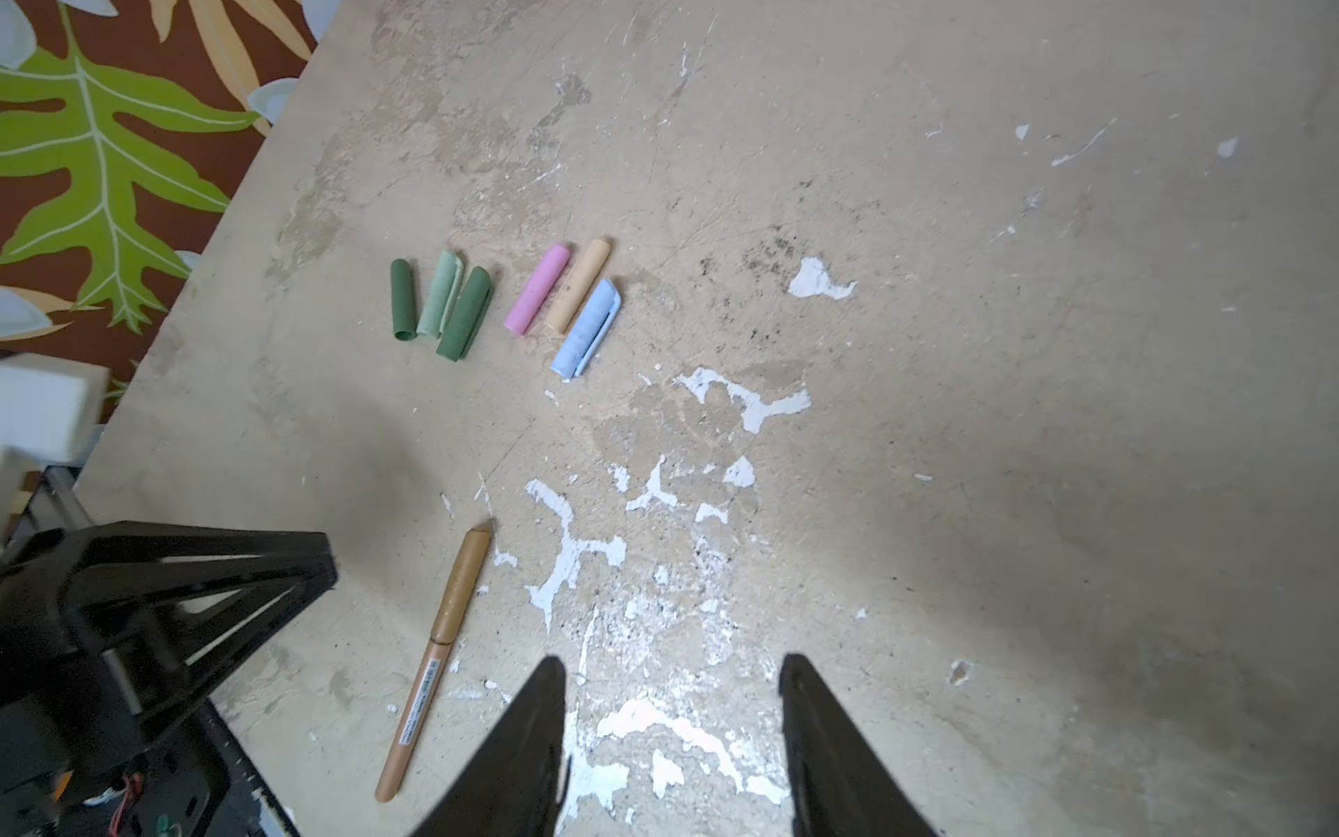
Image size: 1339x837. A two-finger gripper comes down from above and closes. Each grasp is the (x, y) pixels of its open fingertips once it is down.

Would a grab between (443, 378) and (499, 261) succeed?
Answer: Yes

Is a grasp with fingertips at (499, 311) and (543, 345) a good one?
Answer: Yes

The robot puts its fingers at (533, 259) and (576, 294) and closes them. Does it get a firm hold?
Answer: No

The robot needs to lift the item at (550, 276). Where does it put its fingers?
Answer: [[506, 347], [578, 238]]

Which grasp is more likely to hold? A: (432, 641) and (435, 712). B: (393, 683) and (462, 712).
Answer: B

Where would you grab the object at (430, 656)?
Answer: [[420, 645], [461, 673]]

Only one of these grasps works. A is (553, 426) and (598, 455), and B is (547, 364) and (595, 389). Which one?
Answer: B

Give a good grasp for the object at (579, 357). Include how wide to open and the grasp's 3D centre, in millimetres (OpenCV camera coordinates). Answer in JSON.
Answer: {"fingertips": [[551, 398], [633, 271]], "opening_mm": 84, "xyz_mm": [-44, -44, 272]}

